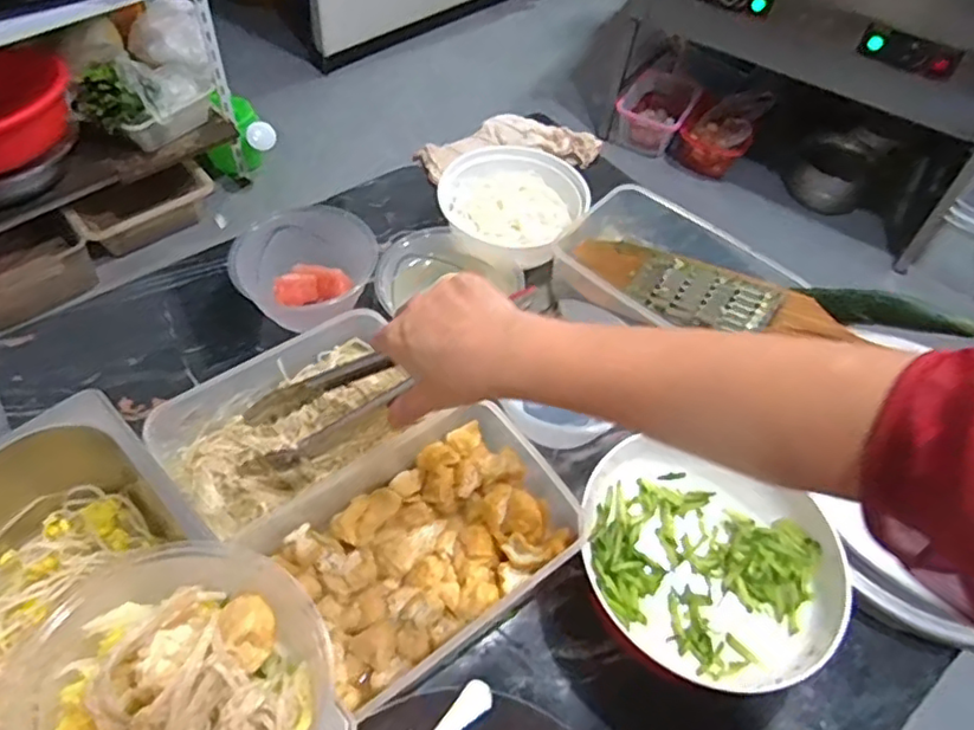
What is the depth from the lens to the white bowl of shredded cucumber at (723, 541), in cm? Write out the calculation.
Edges: (582, 561), (848, 563)
Physical size across the view ~ 21.2 cm
Apparent size = sqrt((848 - 582)**2 + (563 - 561)**2) = 266 px
Focal length ~ 690 px
Distance from the camera = focal length * physical size / apparent size = 690 * 21.2 / 266 = 55.0 cm
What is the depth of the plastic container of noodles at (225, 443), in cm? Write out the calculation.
Edges: (145, 444), (382, 315)
Physical size across the view ~ 23.1 cm
Apparent size = sqrt((382 - 145)**2 + (444 - 315)**2) = 270 px
Distance from the camera = focal length * physical size / apparent size = 690 * 23.1 / 270 = 59.0 cm
